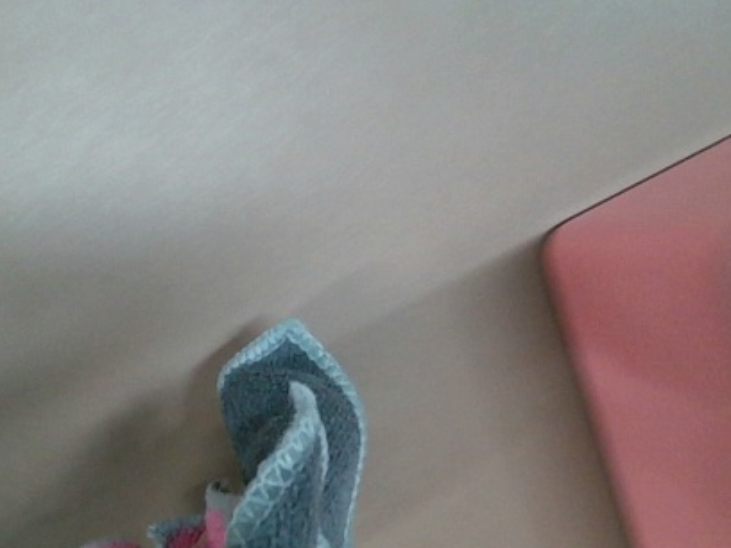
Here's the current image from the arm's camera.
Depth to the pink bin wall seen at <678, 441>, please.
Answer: About 0.238 m from the camera.
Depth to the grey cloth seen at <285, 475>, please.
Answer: About 0.118 m from the camera.
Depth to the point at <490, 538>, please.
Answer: About 0.277 m from the camera.
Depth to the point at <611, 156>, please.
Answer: About 0.282 m from the camera.
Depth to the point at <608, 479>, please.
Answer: About 0.296 m from the camera.
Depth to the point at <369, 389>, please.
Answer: About 0.252 m from the camera.
